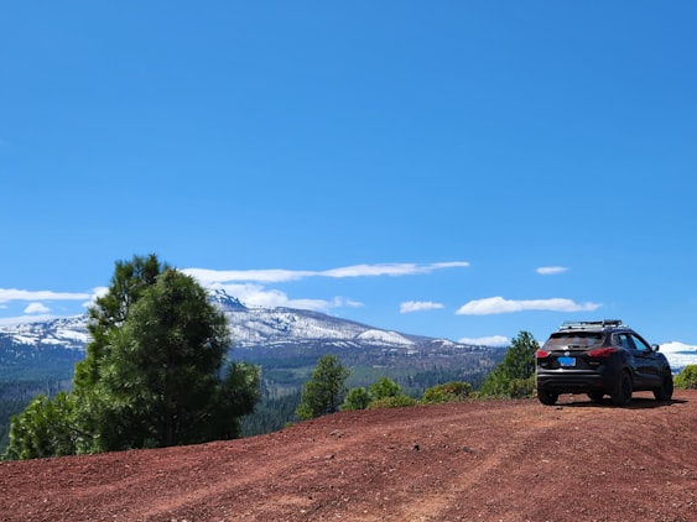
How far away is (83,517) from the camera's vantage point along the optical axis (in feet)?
28.2

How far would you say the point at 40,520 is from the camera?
28.0 ft

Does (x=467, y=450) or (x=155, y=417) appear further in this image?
(x=155, y=417)

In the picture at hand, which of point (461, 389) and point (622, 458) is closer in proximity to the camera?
point (622, 458)

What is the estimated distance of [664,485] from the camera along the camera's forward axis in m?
9.42

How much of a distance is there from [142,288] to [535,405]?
2426cm

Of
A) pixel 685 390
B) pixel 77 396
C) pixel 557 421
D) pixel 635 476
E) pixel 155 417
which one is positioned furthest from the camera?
pixel 77 396

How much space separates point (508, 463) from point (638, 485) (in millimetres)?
1981

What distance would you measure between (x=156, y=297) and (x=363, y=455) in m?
20.6

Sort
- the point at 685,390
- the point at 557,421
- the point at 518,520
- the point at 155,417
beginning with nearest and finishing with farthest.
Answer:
1. the point at 518,520
2. the point at 557,421
3. the point at 685,390
4. the point at 155,417

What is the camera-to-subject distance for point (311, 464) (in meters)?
10.8

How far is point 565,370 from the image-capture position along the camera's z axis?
57.2 ft

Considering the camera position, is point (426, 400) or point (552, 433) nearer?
point (552, 433)

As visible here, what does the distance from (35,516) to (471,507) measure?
17.3 feet

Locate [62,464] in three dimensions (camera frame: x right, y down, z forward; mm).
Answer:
(-4740, 3397, 11944)

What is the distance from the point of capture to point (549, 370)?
17705mm

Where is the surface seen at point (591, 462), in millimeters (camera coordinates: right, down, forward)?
(3745, 3105, 10565)

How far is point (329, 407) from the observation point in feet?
233

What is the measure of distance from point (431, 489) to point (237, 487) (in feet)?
8.69

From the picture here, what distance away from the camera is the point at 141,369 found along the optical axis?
2938 cm

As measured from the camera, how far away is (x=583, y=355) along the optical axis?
1716 cm

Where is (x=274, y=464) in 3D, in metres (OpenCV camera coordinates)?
(-1.16, 3.23, 11.16)

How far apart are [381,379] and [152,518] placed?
203 feet
